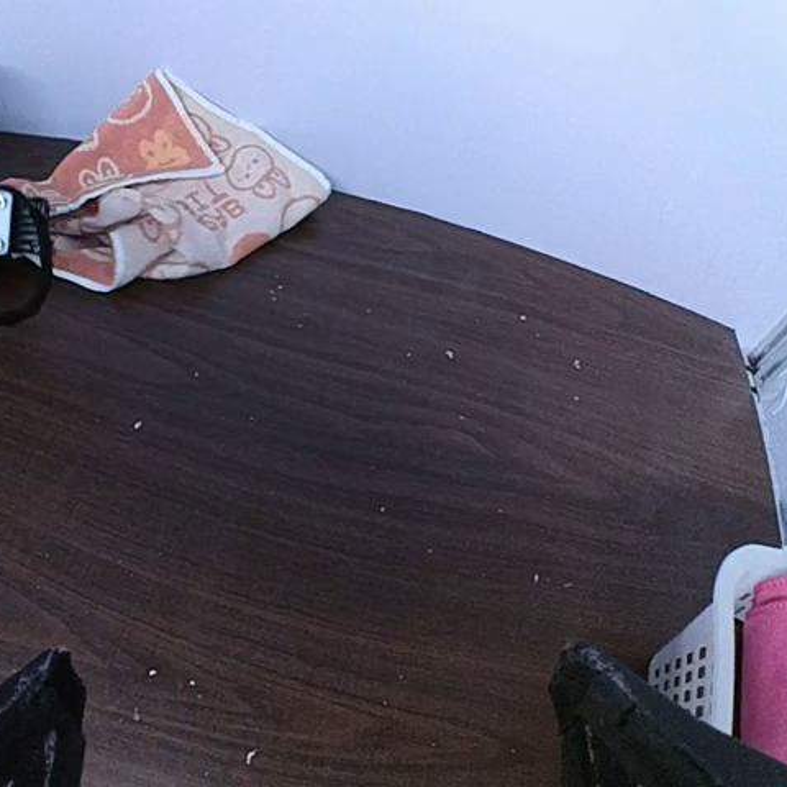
Measure the sideways offset of the white basket at pixel column 700, row 656 from the jaws. Give it in cm.

20.0 centimeters to the right

Please tell me how far I should go up or down in the gripper's frame to center on the white basket at pixel column 700, row 656. Give it in cm.

12.7 centimeters down

Would the gripper still be short of the white basket at pixel column 700, row 656 after advancing 5 centimeters in the direction it points? Return a boolean.

True

